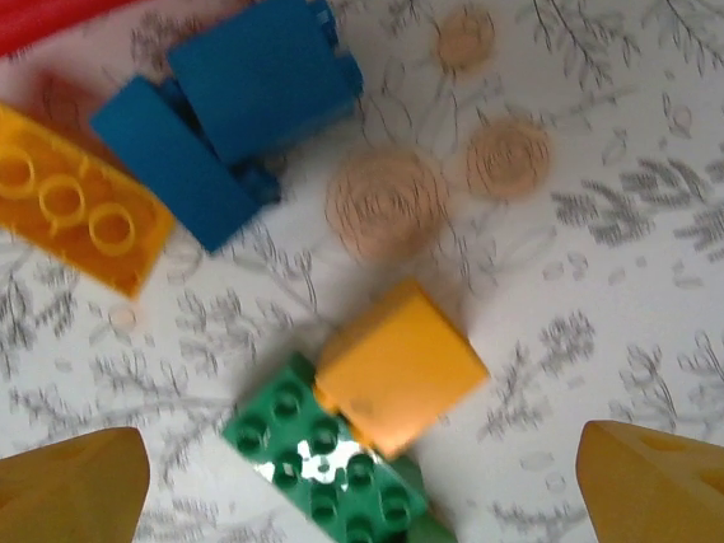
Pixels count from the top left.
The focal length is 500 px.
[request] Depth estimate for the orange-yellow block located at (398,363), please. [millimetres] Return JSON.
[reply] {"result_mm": 137}
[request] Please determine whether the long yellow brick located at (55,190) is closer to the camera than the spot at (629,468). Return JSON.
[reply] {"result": false}
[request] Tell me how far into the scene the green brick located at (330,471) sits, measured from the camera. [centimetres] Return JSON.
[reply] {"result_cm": 16}
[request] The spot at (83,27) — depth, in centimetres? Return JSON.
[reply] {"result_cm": 15}
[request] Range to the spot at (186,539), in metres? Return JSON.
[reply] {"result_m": 0.18}
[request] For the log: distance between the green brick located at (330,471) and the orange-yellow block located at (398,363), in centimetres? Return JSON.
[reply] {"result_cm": 5}
